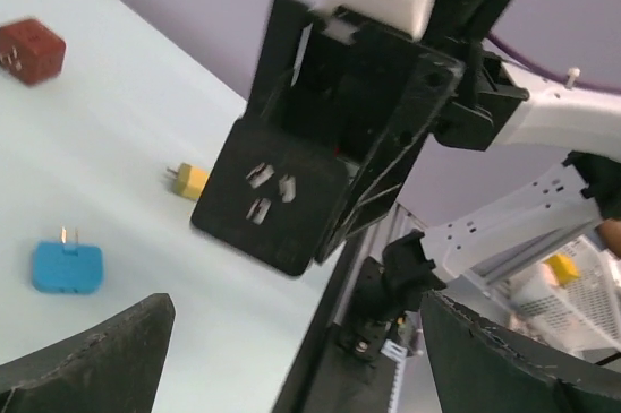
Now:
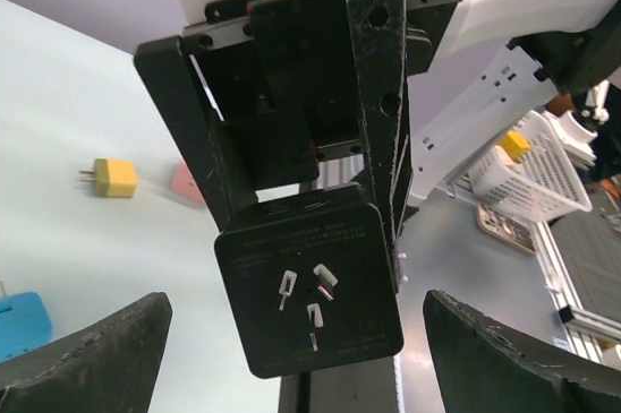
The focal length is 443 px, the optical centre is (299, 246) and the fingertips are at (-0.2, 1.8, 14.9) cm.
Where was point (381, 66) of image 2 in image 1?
[414, 112]
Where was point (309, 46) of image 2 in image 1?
[382, 73]
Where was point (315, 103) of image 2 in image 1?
[359, 119]
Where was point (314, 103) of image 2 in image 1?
[358, 118]
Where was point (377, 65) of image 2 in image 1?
[413, 109]
